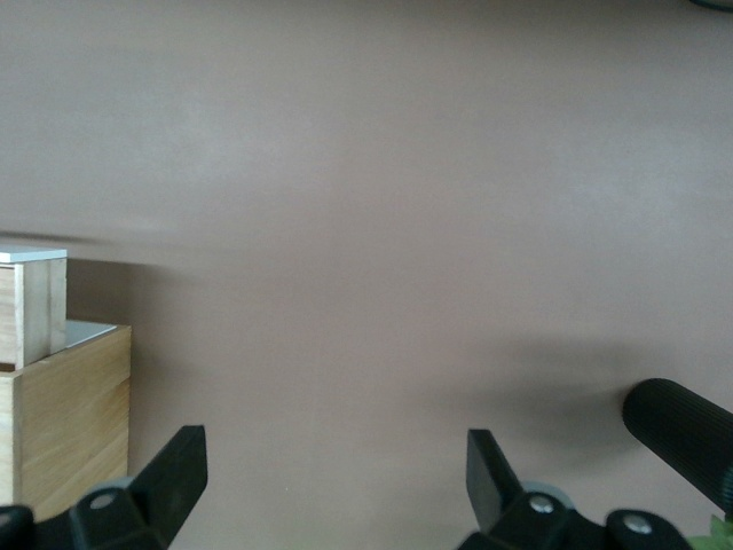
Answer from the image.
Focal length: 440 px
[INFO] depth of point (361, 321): 24 inches
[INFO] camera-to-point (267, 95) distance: 22 inches
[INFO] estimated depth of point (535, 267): 23 inches
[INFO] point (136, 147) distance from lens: 23 inches
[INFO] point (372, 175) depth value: 23 inches
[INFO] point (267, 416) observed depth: 25 inches
